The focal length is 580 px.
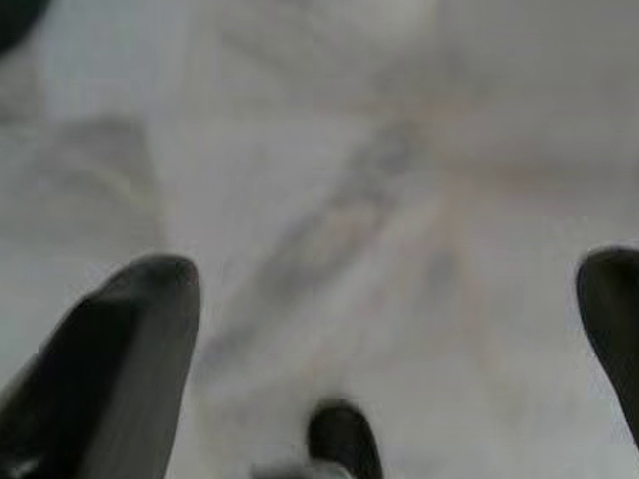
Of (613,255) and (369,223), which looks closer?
(613,255)

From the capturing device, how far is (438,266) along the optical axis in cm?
67.6

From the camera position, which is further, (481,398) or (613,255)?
(481,398)

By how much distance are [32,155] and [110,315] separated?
81.4 cm

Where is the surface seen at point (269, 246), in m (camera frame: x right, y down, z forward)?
(-0.061, 0.008, 0.689)

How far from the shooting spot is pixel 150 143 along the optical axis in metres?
0.749

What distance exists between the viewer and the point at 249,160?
714mm

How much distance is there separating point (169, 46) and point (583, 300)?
0.773 m

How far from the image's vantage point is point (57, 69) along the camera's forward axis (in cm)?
79.8

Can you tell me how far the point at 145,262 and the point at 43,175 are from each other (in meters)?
0.774

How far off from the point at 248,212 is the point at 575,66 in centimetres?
49.4

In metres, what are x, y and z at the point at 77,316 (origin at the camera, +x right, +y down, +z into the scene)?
(-0.029, 0.009, 0.070)

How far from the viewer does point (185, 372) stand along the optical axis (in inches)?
3.85

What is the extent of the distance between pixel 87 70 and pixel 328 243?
0.420m

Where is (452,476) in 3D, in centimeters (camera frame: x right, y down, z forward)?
(14.3, 25.6, 63.4)

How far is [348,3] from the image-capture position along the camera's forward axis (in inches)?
30.74

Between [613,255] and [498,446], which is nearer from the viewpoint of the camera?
[613,255]

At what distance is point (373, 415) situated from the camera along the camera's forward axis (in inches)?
25.58

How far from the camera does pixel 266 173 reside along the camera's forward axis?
0.708 meters

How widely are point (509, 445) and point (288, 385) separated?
251 millimetres

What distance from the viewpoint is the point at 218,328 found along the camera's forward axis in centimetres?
67.5
